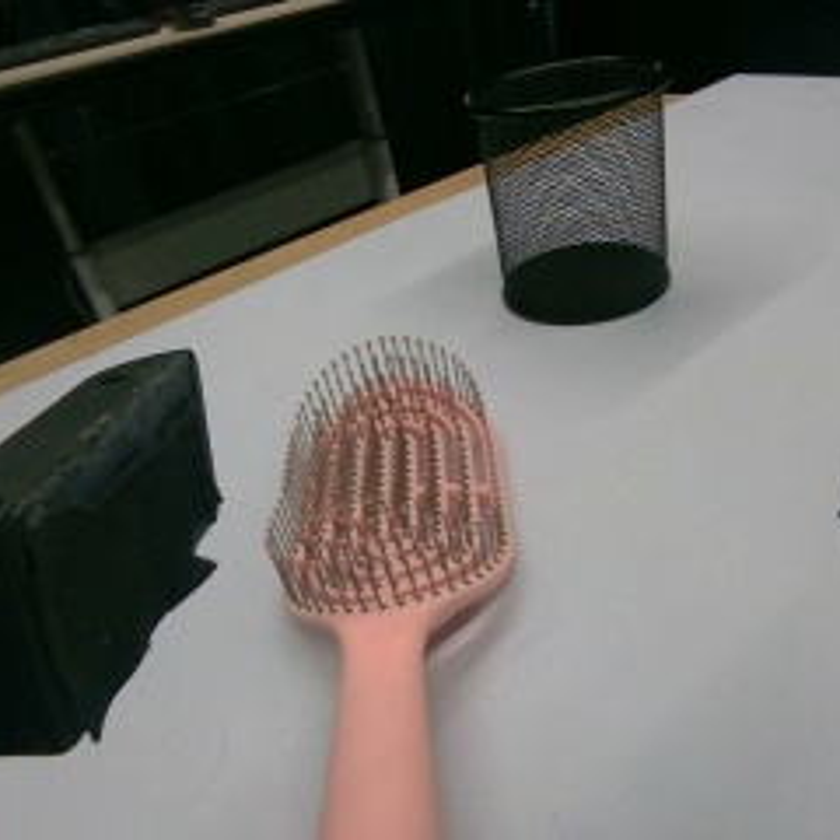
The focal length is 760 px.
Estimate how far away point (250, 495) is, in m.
0.284
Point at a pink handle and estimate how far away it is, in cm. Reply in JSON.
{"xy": [383, 806], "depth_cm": 14.8}
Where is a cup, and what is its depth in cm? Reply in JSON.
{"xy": [568, 113], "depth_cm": 29.8}
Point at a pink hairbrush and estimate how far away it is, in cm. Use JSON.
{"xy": [386, 533], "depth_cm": 22.4}
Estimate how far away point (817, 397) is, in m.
0.277
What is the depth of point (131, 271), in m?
1.628
